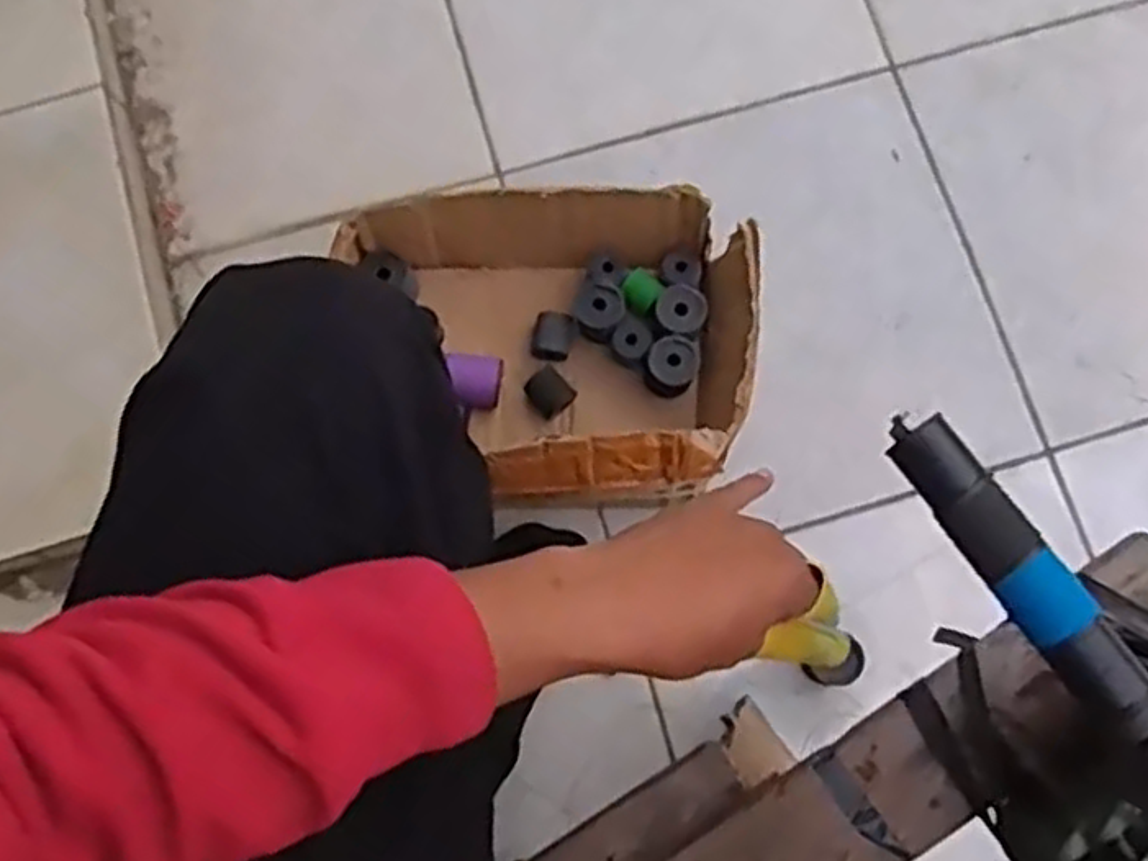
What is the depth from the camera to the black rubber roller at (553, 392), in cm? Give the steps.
Opposite edges: (531, 375), (565, 410)
Physical span parallel to the image plane ~ 4.4 cm
Span in pixels = sqrt((565 - 531)**2 + (410 - 375)**2) = 49 px
Focal length ~ 1050 px
Distance = focal length * physical span / span in pixels = 1050 * 4.4 / 49 = 94.3 cm
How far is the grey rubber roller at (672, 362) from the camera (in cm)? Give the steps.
Opposite edges: (672, 334), (672, 398)
Physical span parallel to the image plane ~ 5.6 cm
Span in pixels = 398 - 334 = 64 px
Distance = focal length * physical span / span in pixels = 1050 * 5.6 / 64 = 91.9 cm
